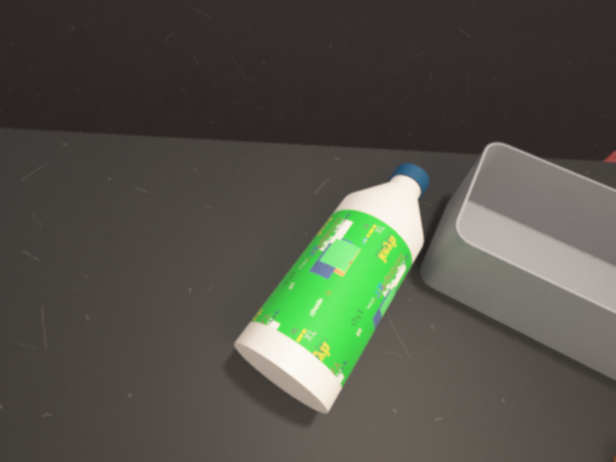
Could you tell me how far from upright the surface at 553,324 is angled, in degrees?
0

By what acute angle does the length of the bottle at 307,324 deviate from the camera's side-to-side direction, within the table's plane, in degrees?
57

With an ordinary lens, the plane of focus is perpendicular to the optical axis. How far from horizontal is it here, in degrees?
31

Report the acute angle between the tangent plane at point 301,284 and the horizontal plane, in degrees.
31

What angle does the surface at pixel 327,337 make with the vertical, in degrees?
68

